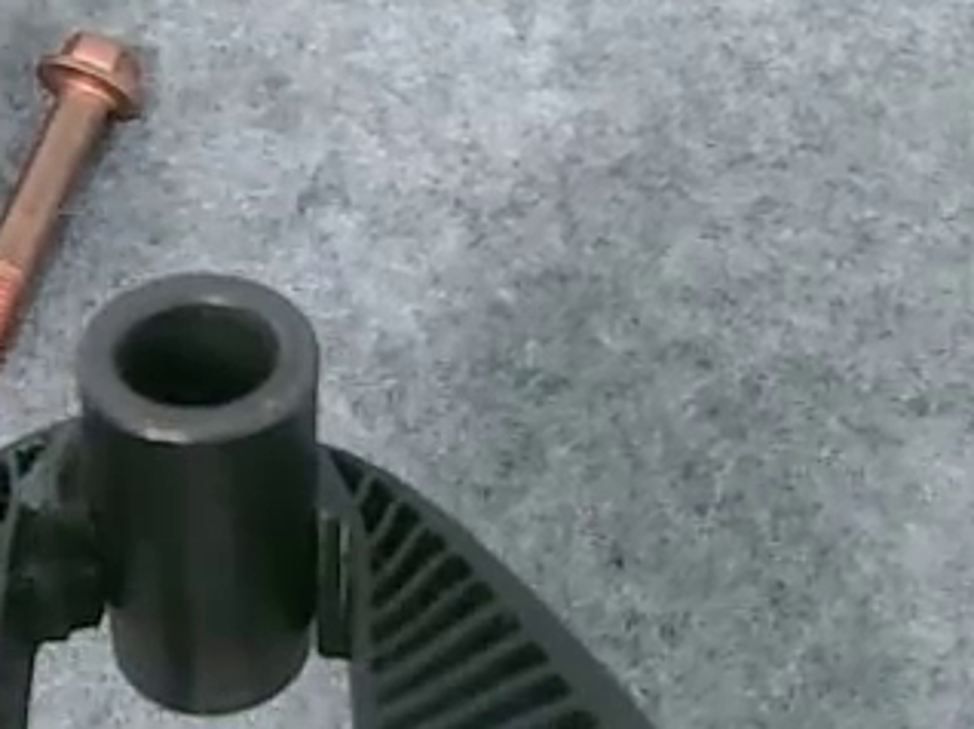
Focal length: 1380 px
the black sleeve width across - 1.9 cm
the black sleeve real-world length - 4.0 cm
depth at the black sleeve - 10.9 cm
